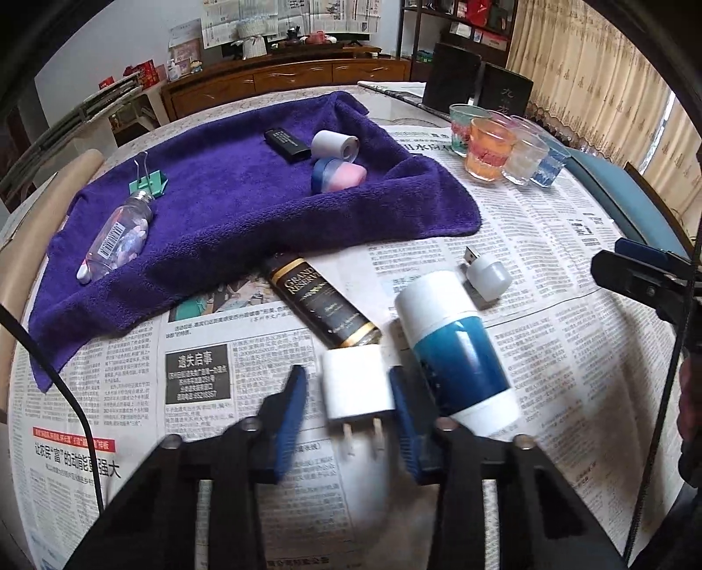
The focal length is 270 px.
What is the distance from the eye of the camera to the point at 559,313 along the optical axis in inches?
5.71

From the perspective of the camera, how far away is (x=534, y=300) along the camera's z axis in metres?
0.150

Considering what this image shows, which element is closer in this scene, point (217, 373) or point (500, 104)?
point (217, 373)

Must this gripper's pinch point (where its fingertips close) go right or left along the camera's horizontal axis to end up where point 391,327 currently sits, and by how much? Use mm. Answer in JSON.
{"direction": "right", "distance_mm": 24}

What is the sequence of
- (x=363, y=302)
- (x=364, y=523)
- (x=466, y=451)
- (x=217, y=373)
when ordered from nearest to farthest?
(x=466, y=451) → (x=364, y=523) → (x=217, y=373) → (x=363, y=302)

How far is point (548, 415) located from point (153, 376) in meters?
0.227

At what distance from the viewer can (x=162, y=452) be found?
0.192 feet

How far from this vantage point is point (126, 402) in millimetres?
112

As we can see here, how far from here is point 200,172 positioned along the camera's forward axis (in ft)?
0.710

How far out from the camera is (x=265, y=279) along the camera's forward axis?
6.12 inches

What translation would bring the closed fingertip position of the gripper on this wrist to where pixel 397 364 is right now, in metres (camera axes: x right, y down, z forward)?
(0.025, -0.006, 0.000)

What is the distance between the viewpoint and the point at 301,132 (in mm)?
249

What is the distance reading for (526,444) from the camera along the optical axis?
6.3 cm

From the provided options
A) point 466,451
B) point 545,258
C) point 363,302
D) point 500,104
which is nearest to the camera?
point 466,451

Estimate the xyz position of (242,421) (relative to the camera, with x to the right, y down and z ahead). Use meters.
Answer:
(-0.034, 0.038, 0.078)

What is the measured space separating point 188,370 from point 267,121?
0.268m

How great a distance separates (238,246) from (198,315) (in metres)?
0.048

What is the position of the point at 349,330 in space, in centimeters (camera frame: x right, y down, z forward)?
(0.1, 1.2, 12.8)

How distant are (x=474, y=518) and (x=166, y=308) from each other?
183mm

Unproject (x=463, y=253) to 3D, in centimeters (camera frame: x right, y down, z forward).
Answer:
(7.9, -3.5, 16.8)

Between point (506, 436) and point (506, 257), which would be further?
point (506, 257)

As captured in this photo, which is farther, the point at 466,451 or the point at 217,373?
the point at 217,373

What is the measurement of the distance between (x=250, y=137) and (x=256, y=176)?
9.0 cm

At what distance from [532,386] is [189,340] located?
0.197 m

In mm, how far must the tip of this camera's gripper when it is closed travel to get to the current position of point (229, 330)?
67

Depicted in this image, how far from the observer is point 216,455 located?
0.202ft

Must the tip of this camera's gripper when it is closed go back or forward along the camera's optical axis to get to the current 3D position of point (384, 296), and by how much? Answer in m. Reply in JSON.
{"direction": "forward", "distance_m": 0.020}
